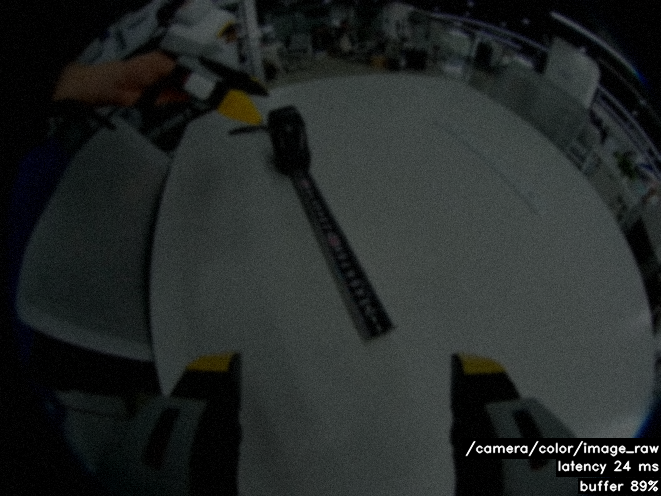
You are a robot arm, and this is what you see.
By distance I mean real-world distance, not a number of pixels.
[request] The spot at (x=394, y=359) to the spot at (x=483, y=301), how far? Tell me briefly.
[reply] About 11.3 centimetres apart.
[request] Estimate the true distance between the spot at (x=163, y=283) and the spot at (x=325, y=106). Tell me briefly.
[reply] Just about 46.5 centimetres.
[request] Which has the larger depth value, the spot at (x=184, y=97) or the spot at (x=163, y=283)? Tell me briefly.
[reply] Probably the spot at (x=163, y=283).
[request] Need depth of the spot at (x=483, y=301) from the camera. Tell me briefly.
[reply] 18.8 centimetres from the camera.
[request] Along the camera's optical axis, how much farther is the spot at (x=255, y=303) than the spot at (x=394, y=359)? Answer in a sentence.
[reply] I'd say 2.9 centimetres.
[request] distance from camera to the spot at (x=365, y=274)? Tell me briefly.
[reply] Maybe 19.4 centimetres.
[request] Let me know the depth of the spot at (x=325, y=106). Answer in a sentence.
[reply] It's 41.8 centimetres away.
